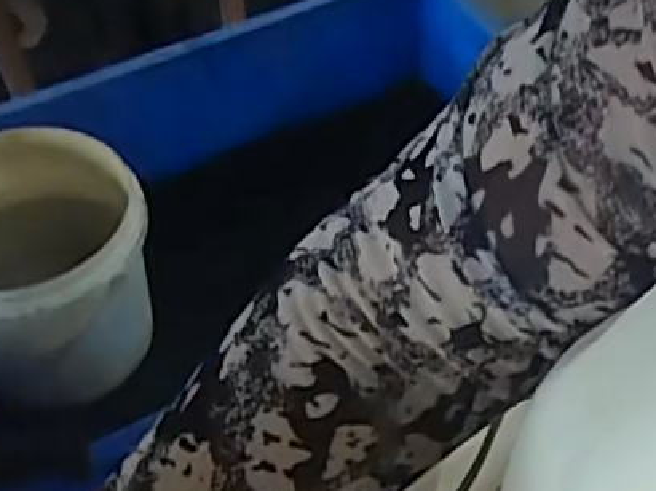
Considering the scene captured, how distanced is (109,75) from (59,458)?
0.328 metres

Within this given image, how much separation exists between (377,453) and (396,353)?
0.126ft

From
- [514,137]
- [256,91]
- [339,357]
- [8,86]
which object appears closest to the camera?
[514,137]

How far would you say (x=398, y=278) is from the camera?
265 millimetres

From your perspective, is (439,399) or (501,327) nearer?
(501,327)

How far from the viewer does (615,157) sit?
0.720 feet

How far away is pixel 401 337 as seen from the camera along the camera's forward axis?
27.4 centimetres

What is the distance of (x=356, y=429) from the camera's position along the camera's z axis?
0.945 ft

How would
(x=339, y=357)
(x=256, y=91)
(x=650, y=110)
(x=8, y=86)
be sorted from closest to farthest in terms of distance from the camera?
(x=650, y=110), (x=339, y=357), (x=256, y=91), (x=8, y=86)

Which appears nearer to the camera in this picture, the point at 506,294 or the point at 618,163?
the point at 618,163

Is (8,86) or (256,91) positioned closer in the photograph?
(256,91)

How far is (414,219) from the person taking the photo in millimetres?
263

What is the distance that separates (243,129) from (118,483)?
0.577 m

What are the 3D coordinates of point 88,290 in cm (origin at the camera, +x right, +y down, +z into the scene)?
(-15.5, 2.9, 60.3)

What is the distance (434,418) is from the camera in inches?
11.64

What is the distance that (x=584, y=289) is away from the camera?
0.798ft

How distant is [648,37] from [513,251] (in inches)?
2.51

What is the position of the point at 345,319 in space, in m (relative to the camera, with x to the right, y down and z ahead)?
(0.005, 0.022, 0.278)

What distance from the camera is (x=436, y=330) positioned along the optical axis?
26.8 cm

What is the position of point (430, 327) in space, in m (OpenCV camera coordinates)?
(0.030, 0.024, 0.268)

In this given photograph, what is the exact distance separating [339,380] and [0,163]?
46.4 cm

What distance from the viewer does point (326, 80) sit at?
87.6 centimetres

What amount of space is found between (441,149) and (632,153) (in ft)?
0.187
